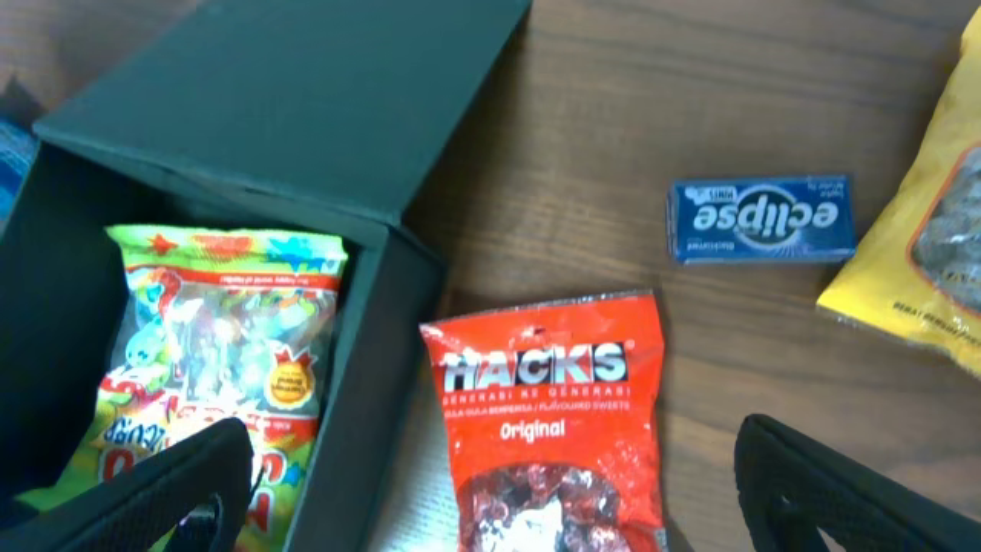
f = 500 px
Tap the red snack packet at pixel (546, 368) on its left side, camera view. Does the red snack packet at pixel (546, 368) end up closer or farther, relative to the small blue Eclipse pack at pixel (774, 220)?
Closer
From the camera's view, to catch the red snack packet at pixel (546, 368) before it topples sideways into the small blue Eclipse pack at pixel (774, 220), put the support on its right or left side?
Right
